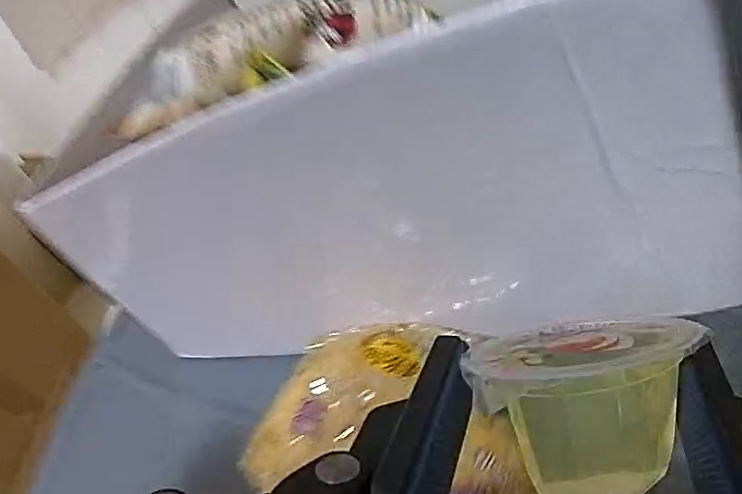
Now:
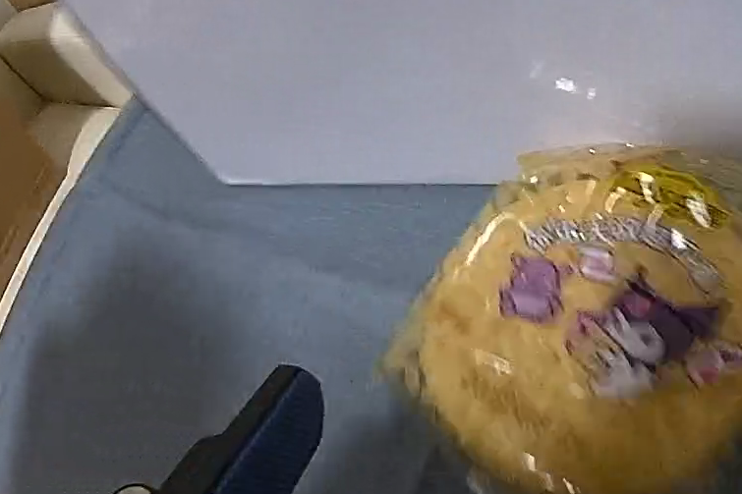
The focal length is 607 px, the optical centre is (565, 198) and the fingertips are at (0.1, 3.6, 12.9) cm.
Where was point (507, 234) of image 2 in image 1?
[301, 387]
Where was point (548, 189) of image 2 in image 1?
[326, 357]
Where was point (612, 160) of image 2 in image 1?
[357, 337]
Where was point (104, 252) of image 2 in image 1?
[108, 408]
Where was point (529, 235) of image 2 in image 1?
[312, 386]
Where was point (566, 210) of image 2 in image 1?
[332, 370]
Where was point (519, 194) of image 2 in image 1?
[313, 363]
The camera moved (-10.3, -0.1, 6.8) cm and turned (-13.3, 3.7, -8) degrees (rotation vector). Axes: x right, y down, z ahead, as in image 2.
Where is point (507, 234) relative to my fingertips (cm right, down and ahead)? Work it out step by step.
In image 1: (301, 387)
Lens distortion: too large to triangulate
Depth by eye ≈ 13.6 cm
Right of the camera = (x - centre x) * depth / focal length = (507 - 565) * 13.6 / 607 = -1.3 cm
Down from the camera = (y - centre y) * depth / focal length = (234 - 198) * 13.6 / 607 = 0.8 cm
Offset = (right, down, depth) - fingertips = (-1.3, 0.8, 13.6) - (0.1, 3.6, 12.9) = (-1.4, -2.8, 0.7) cm
Is that point where the fingertips would close? no
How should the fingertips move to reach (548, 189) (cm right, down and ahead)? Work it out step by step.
In image 1: (326, 357)
Lens distortion: too large to triangulate
Depth by eye ≈ 14.1 cm
Right of the camera = (x - centre x) * depth / focal length = (548 - 565) * 14.1 / 607 = -0.4 cm
Down from the camera = (y - centre y) * depth / focal length = (189 - 198) * 14.1 / 607 = -0.2 cm
Offset = (right, down, depth) - fingertips = (-0.4, -0.2, 14.1) - (0.1, 3.6, 12.9) = (-0.5, -3.8, 1.2) cm
Is that point where the fingertips would close? no
